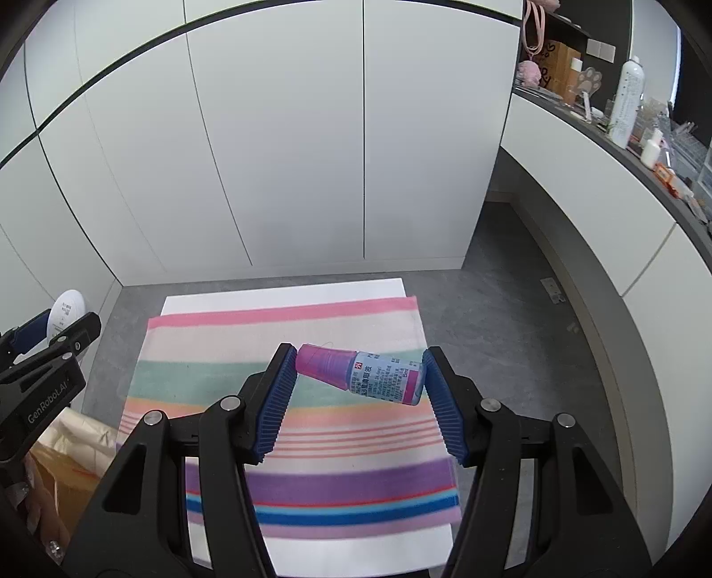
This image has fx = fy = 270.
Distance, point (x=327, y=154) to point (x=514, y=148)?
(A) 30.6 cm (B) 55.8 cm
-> B
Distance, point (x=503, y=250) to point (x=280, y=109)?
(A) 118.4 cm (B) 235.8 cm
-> A
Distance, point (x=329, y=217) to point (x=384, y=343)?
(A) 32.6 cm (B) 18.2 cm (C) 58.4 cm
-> C
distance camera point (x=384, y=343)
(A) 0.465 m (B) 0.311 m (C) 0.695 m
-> A
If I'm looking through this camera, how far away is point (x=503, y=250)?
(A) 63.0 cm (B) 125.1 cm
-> B
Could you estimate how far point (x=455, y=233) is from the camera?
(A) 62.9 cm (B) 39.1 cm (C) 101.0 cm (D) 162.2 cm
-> C
